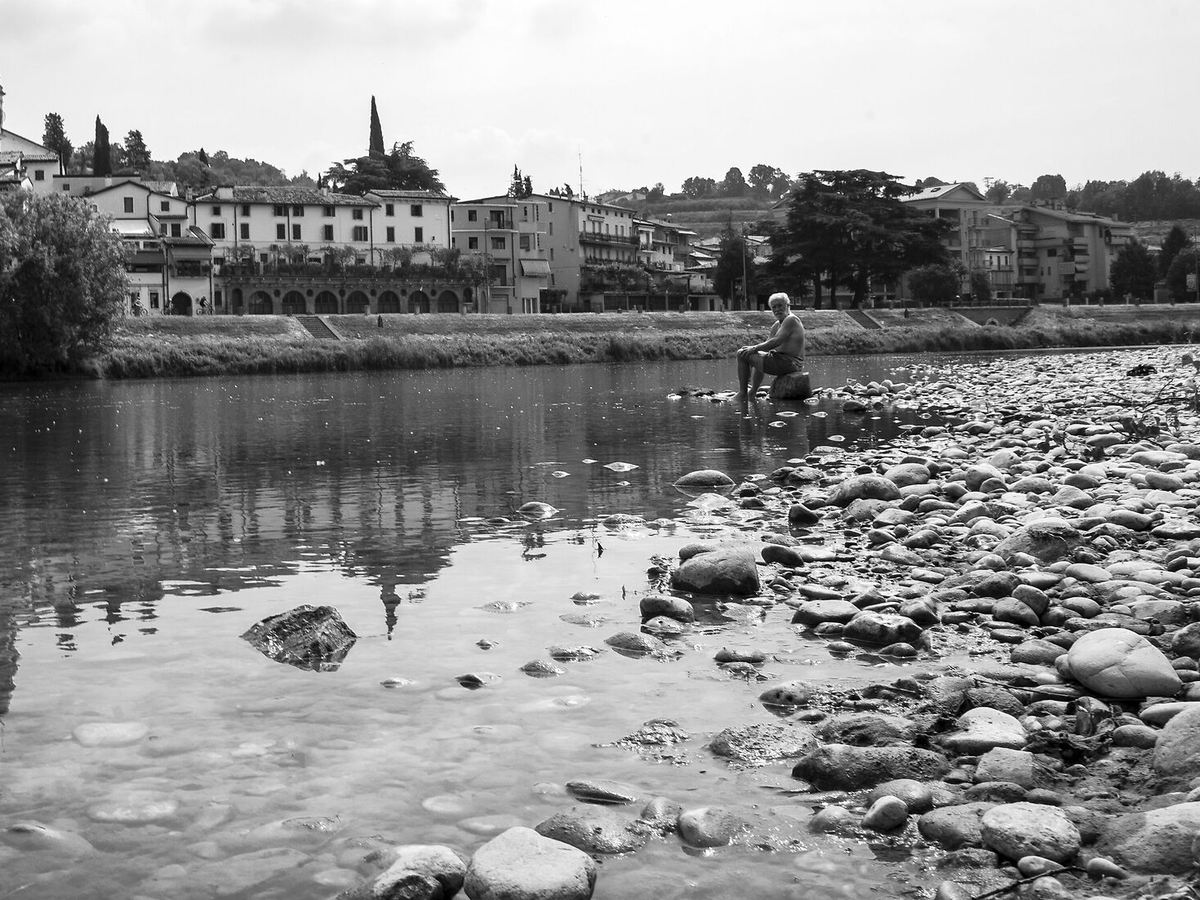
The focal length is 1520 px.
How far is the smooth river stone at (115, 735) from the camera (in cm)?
194.0
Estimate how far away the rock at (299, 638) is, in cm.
244.0
